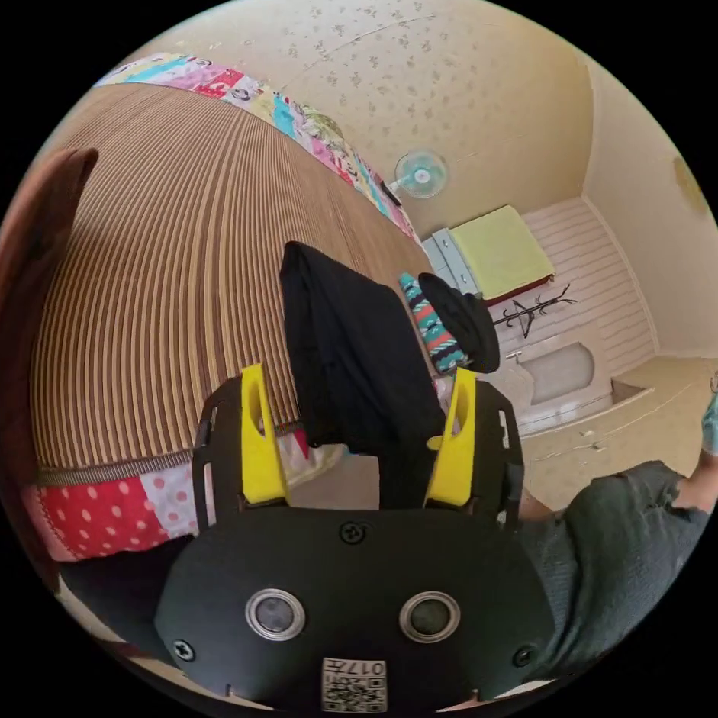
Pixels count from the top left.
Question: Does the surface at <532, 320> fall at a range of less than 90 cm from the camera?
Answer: no

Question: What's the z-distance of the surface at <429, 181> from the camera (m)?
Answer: ~1.254 m

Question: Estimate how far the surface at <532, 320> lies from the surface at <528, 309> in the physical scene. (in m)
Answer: ~0.144 m

